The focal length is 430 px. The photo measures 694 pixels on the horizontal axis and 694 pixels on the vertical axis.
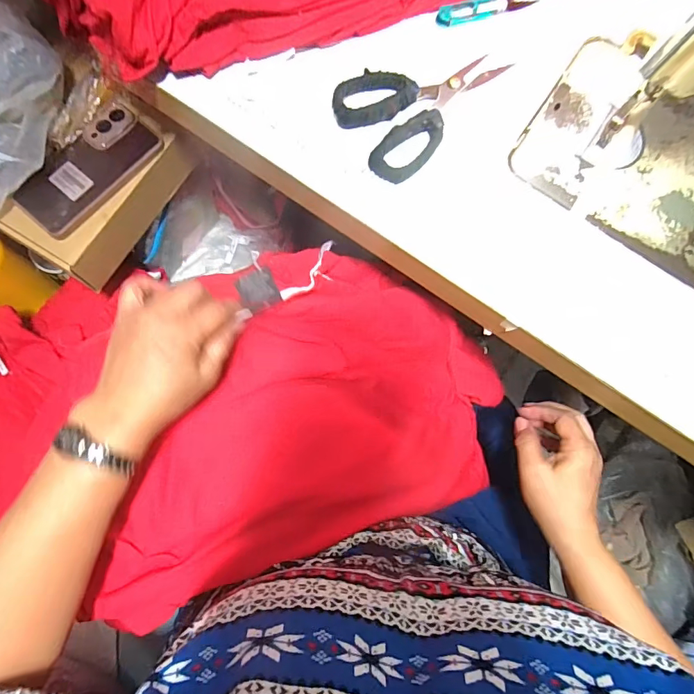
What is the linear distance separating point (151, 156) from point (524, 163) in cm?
39.4

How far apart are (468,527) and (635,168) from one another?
388mm

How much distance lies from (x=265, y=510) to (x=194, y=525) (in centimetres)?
6.2

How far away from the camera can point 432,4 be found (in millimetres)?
427

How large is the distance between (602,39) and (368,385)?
396mm

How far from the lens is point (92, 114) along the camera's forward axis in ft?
1.549

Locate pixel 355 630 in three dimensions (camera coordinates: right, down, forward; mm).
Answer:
(4, 152, 216)

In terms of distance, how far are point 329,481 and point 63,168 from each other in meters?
0.436

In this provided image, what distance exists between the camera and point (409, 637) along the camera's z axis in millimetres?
226

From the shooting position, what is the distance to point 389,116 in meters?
0.398

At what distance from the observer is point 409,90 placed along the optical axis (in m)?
0.401

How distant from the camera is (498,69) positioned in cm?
42.0

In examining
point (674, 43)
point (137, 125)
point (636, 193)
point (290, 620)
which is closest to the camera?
point (290, 620)

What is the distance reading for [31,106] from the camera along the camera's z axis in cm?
43.1

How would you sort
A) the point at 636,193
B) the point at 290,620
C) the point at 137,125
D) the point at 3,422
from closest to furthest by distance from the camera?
the point at 290,620, the point at 636,193, the point at 137,125, the point at 3,422

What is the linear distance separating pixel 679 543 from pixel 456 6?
1047 mm

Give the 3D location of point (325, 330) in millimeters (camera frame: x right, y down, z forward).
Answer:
(-23, -14, 424)

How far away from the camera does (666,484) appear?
3.075 ft

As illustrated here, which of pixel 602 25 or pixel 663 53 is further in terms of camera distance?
pixel 602 25

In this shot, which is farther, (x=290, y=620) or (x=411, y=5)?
(x=411, y=5)

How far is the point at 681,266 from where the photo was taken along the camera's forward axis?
0.397m

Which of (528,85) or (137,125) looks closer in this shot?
(528,85)

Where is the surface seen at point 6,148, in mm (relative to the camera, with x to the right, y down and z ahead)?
(-328, -189, 401)
